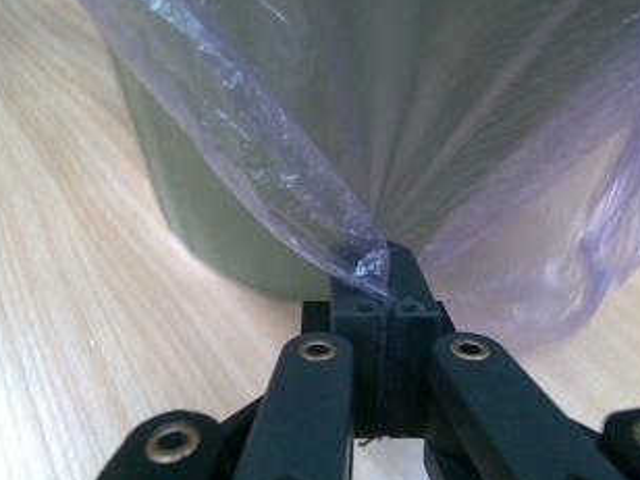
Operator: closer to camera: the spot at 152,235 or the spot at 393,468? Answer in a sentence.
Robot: The spot at 152,235 and the spot at 393,468 differ in depth, and the closer of them is the spot at 393,468.
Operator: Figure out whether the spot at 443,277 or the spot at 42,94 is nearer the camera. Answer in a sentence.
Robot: Of the spot at 42,94 and the spot at 443,277, the camera is closer to the spot at 443,277.
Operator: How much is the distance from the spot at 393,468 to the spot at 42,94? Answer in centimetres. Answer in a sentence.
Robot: The segment joining the spot at 393,468 and the spot at 42,94 has a length of 23.3 cm.
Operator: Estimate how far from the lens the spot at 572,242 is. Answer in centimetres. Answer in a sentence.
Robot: From the viewpoint of this photo, the spot at 572,242 is 20.2 cm away.
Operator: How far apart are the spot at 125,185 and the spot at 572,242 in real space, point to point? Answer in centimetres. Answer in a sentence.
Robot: The Euclidean distance from the spot at 125,185 to the spot at 572,242 measures 20.0 cm.
